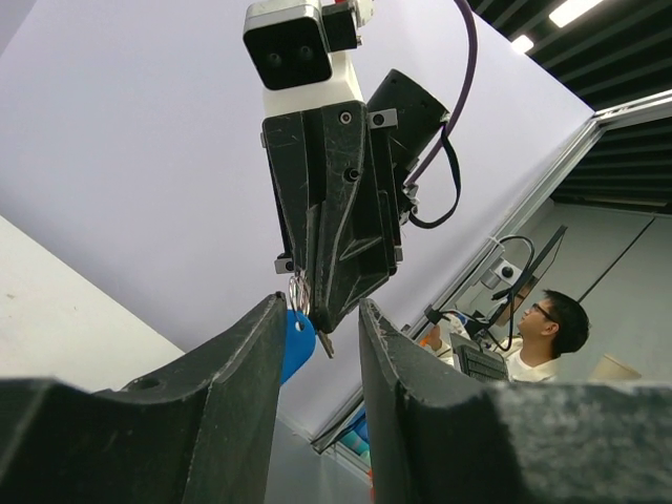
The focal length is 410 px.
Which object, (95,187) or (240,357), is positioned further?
(95,187)

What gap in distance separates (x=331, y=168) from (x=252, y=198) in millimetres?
687

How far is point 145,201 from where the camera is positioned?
0.88m

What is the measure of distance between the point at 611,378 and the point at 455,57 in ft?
8.91

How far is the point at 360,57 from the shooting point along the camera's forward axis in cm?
81.3

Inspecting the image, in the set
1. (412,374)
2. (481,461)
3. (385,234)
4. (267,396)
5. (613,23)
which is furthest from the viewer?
(613,23)

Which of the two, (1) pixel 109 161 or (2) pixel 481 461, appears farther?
(1) pixel 109 161

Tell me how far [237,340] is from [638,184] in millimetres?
4634

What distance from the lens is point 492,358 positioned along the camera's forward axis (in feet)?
2.98

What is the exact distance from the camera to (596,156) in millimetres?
3629

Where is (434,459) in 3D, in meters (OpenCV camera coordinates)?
(0.009, 0.019, 0.039)

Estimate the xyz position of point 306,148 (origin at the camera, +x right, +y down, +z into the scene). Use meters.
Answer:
(-0.015, -0.057, 0.219)

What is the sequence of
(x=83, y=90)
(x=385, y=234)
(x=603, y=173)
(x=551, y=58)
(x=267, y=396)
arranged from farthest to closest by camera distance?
(x=603, y=173), (x=551, y=58), (x=83, y=90), (x=385, y=234), (x=267, y=396)

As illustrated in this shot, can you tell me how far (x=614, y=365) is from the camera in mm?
2688

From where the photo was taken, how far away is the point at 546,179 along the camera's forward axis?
82.6 cm

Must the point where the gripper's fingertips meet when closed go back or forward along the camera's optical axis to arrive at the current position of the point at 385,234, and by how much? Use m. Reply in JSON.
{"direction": "forward", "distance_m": 0.093}

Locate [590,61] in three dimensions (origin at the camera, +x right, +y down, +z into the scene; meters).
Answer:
(1.644, -1.249, 2.609)

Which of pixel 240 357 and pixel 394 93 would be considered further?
pixel 394 93

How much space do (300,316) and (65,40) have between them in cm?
97.3

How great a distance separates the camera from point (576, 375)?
10.422 ft

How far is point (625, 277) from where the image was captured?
11.438ft

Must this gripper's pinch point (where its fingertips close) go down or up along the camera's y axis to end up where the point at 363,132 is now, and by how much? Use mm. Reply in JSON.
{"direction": "up", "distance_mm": 81}

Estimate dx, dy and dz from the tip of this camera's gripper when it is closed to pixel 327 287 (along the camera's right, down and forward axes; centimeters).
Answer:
(0.2, -0.4, 3.0)

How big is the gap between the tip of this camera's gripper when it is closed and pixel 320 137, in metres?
0.12

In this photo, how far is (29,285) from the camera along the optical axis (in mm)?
722

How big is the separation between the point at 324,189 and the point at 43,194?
35.37 inches
